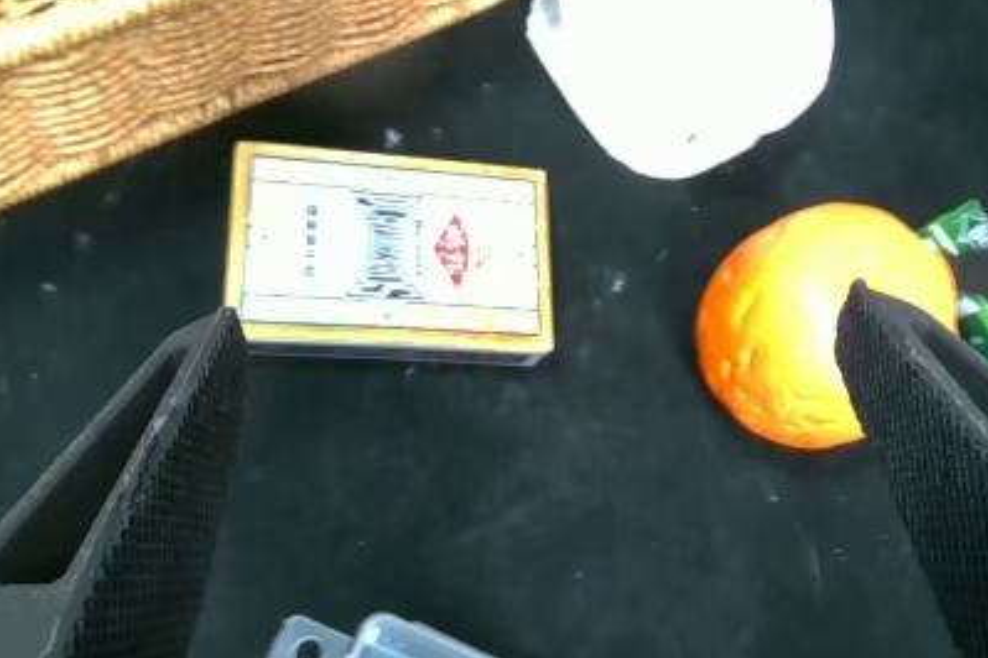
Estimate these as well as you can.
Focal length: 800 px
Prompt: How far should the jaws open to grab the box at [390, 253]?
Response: roughly 0.063 meters

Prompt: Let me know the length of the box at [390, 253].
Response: roughly 0.097 meters

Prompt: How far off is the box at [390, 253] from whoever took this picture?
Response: roughly 0.239 meters

